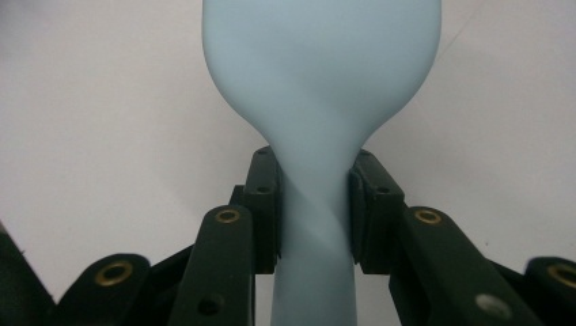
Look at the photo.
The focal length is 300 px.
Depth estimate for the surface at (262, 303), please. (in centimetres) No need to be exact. 16
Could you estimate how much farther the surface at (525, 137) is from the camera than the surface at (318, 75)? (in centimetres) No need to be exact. 9
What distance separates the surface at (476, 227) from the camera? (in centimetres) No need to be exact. 15
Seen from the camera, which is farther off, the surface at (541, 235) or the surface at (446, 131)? surface at (446, 131)
